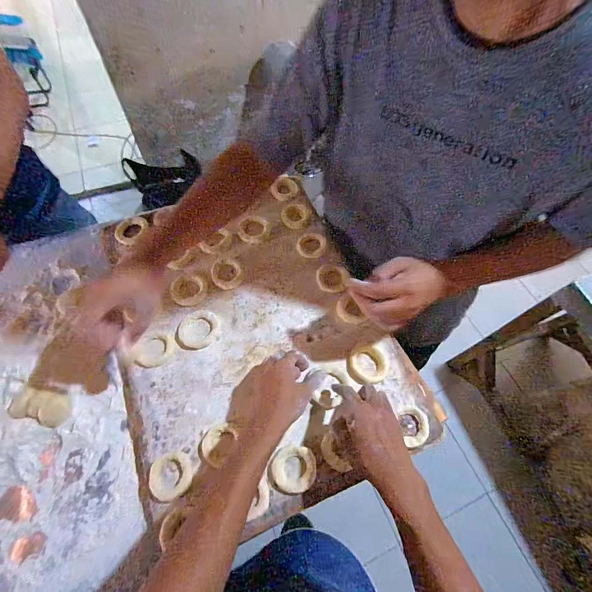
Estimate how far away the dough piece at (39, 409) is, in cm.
49.5
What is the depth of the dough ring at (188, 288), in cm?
58.9
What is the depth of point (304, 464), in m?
0.454
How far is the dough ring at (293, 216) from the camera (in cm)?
65.6
